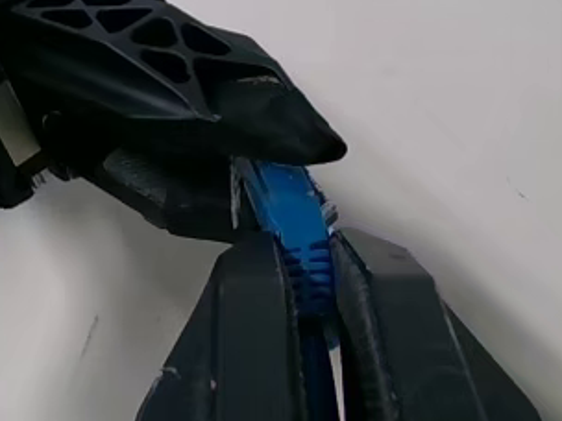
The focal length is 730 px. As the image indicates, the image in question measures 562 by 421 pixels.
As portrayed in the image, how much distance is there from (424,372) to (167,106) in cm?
7.3

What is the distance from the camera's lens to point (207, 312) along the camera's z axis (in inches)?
2.94

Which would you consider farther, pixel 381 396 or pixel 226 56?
pixel 226 56

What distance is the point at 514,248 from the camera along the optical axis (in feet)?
0.572

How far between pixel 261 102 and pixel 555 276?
0.085m

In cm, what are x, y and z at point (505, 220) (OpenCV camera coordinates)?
(5.4, 0.2, 18.0)

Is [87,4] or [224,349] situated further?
[87,4]

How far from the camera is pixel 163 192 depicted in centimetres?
14.1

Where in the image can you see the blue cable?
[291, 207]

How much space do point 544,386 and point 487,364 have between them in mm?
90

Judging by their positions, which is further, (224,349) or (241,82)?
(241,82)

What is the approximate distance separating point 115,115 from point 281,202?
0.139ft

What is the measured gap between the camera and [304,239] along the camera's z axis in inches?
3.85

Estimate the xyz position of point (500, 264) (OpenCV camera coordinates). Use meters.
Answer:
(0.050, 0.013, 0.173)

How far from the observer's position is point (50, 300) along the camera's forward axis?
0.229 metres

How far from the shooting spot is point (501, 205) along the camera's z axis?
0.182 metres

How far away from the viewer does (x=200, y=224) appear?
5.46 inches

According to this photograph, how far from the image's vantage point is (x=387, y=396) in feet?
0.212
